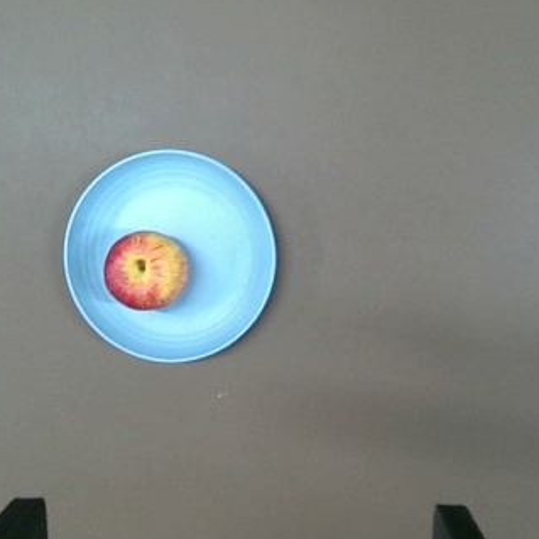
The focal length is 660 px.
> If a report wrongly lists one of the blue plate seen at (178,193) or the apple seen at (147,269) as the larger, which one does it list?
the apple
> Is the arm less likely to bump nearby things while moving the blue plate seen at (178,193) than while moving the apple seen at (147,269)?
no
